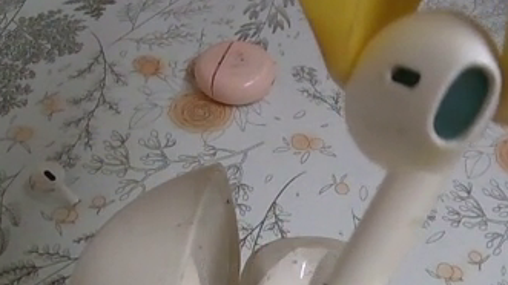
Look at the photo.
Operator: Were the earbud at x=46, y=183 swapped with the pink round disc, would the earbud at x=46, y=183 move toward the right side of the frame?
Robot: yes
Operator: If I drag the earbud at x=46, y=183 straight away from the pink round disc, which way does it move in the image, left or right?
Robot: left
